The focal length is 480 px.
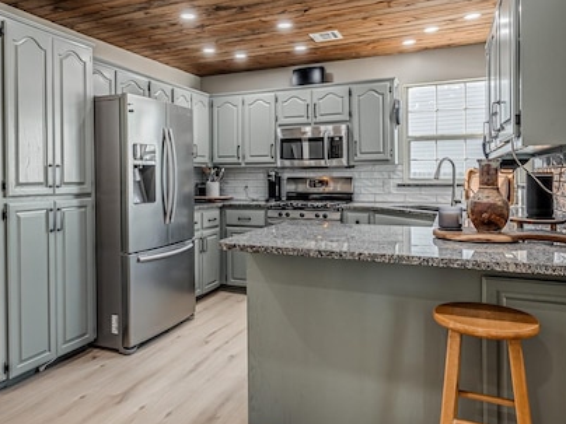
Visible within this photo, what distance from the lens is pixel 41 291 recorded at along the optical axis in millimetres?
2892

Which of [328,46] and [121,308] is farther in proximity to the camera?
[328,46]

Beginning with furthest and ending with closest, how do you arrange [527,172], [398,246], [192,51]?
1. [192,51]
2. [527,172]
3. [398,246]

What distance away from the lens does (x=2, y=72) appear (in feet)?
8.46

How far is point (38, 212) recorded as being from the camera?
9.35 feet

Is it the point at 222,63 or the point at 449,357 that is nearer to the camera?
the point at 449,357

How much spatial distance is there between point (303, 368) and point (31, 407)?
151 cm

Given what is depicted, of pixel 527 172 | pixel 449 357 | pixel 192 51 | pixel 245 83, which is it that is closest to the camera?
pixel 449 357

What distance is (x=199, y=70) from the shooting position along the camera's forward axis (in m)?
5.59

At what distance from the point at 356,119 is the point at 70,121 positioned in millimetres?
2911

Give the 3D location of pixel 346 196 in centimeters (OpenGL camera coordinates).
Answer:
(68, 18, -533)

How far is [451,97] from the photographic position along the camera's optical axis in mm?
4982

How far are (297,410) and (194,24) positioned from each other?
3052mm

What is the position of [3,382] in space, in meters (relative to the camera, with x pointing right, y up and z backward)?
(-1.63, -1.00, -2.70)

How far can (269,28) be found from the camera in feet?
13.3

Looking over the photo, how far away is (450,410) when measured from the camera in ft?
5.65

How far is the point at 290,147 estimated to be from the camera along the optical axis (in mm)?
5228

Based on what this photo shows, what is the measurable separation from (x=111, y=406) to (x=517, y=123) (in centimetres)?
243

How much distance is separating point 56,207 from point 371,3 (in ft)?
8.71

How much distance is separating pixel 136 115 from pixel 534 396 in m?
2.81

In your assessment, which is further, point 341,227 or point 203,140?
point 203,140

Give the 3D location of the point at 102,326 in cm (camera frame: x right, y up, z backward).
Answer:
(-131, -83, -340)

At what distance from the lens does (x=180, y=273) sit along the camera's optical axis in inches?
154
